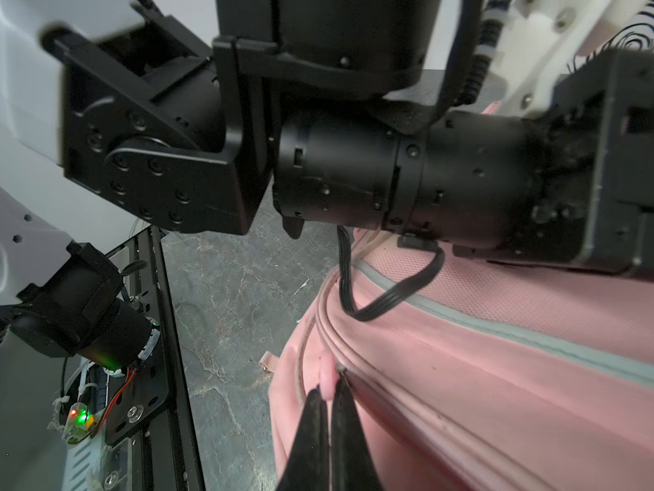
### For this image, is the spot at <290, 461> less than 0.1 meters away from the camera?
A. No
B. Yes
B

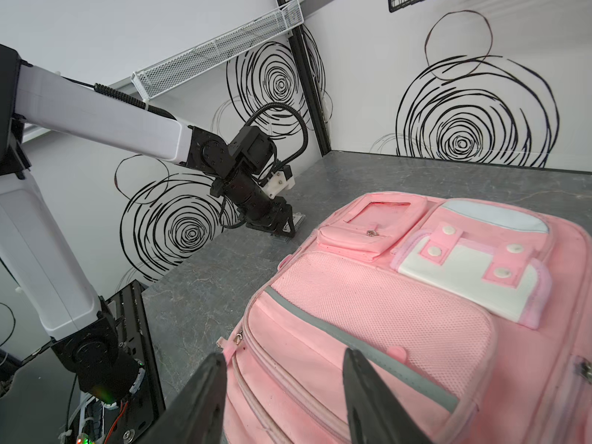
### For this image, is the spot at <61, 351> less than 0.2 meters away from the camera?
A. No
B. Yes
A

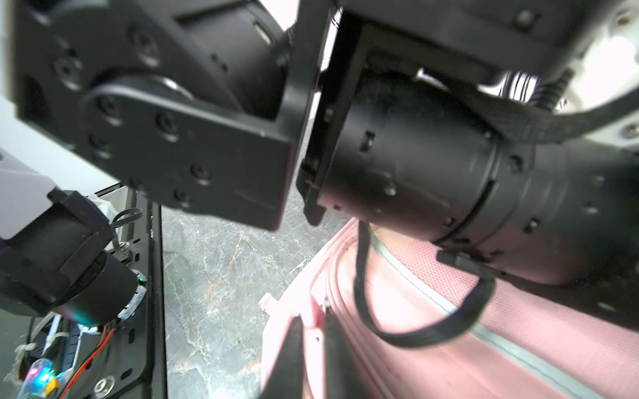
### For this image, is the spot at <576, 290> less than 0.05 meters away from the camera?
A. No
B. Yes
A

